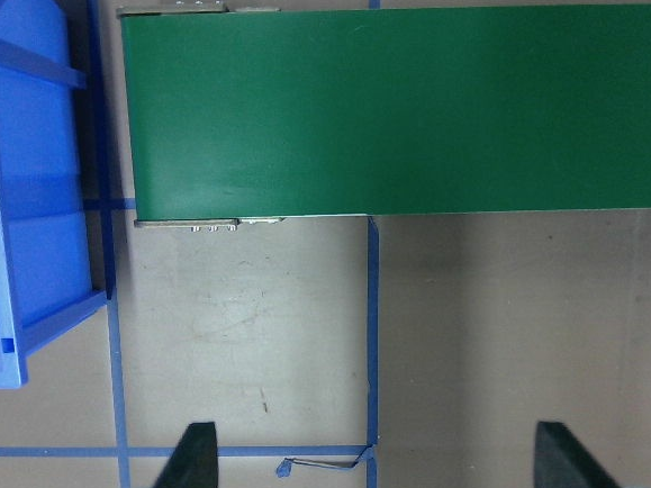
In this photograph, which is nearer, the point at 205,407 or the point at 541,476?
the point at 541,476

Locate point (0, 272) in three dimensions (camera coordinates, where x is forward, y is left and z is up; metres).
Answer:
(0.343, 0.210, -0.019)

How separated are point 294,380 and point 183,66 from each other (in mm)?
290

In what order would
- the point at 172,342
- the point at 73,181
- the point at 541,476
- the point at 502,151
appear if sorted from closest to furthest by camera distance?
the point at 541,476 → the point at 502,151 → the point at 73,181 → the point at 172,342

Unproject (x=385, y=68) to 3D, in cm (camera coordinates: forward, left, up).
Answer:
(38.4, -4.4, 13.0)

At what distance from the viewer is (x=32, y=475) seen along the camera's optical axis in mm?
512

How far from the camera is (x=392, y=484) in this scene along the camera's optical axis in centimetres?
50.6

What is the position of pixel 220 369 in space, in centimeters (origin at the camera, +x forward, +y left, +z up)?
(49.3, 9.8, -11.8)

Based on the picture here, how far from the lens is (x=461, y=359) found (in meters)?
0.486

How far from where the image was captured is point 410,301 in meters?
0.479

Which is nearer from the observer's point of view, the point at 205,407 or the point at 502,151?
the point at 502,151

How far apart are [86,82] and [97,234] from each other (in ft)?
0.432

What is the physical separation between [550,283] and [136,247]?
14.93 inches

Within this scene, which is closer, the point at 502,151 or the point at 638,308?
the point at 502,151

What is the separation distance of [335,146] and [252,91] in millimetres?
73

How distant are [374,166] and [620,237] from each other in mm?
247

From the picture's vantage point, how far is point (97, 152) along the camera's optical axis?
46.5 centimetres

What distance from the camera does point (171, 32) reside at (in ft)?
1.255

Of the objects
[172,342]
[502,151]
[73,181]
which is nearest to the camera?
[502,151]

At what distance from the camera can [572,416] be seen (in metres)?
0.492

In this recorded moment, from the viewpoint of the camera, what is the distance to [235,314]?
485 millimetres

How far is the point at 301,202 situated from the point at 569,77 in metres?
0.221

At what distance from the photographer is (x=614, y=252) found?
0.468 meters
